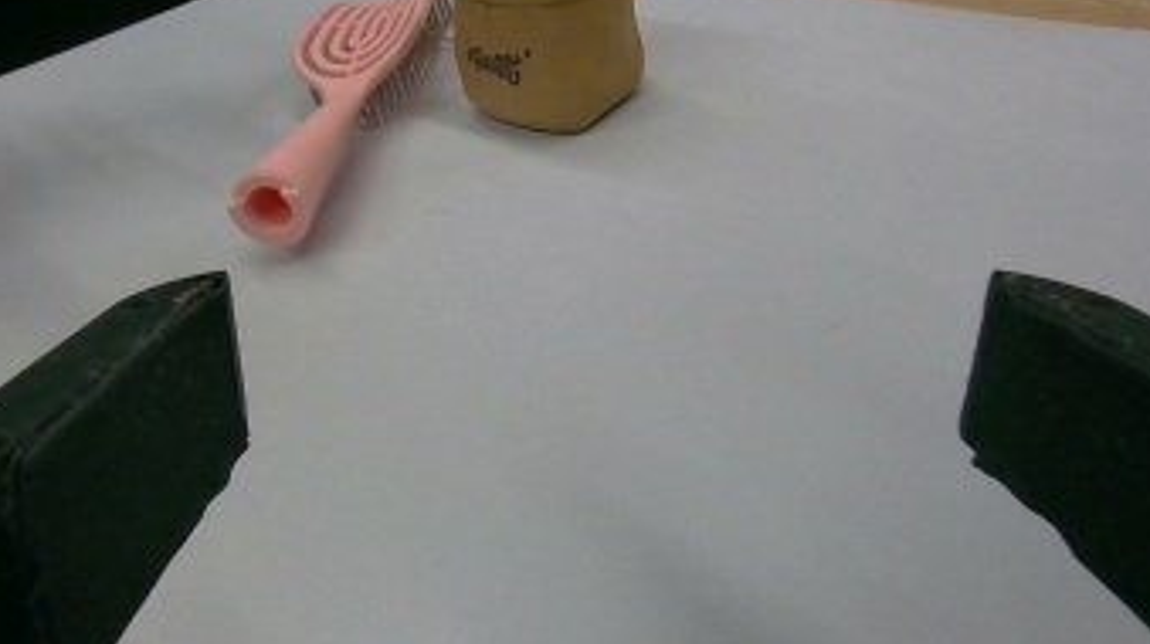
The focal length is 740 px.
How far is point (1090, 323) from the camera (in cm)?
7.2
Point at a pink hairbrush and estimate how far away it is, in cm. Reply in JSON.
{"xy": [364, 52], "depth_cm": 35.5}
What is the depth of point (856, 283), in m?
0.215
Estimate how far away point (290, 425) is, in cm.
21.1
